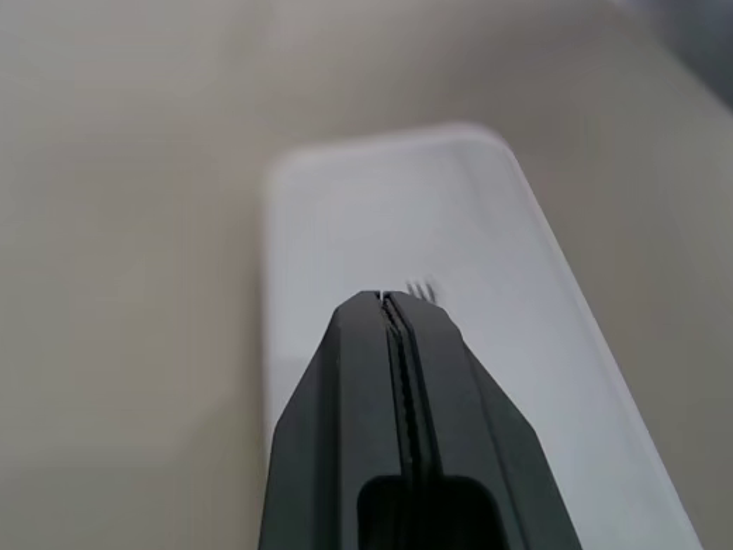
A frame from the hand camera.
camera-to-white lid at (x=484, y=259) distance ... 135 millimetres
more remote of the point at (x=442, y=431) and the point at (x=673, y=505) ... the point at (x=673, y=505)
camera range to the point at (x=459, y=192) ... 149 millimetres
